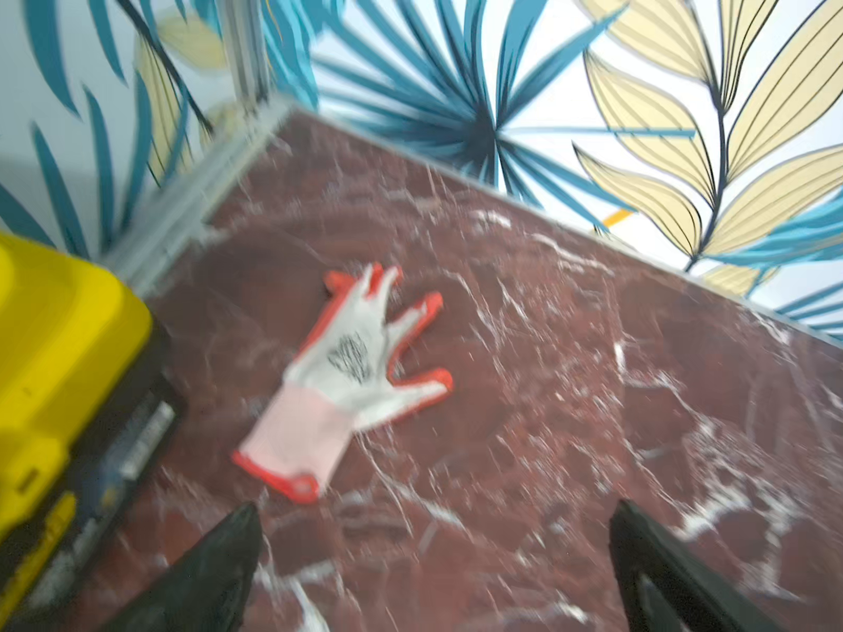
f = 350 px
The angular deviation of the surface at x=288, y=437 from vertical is 76°.
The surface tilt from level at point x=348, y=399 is 11°.
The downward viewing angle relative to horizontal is 58°.
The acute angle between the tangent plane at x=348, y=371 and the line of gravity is 67°.
